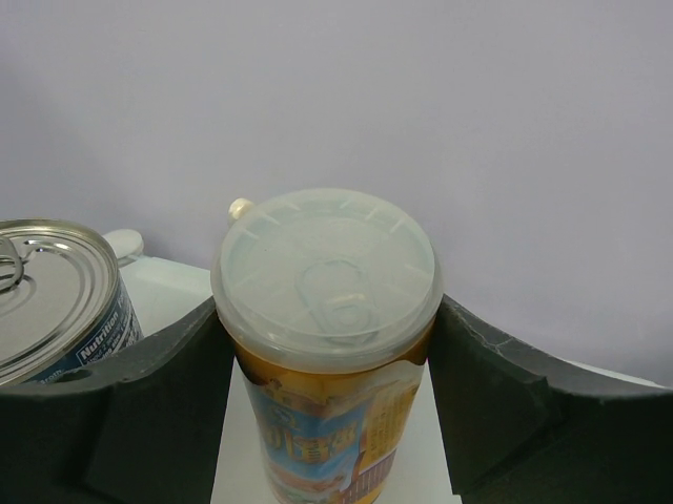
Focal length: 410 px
the pale-lidded round can at pixel (326, 278) L-R distance from jaws: Left 1 mm.
the pale-lidded round can at pixel (326, 278) depth estimate: 113 mm.
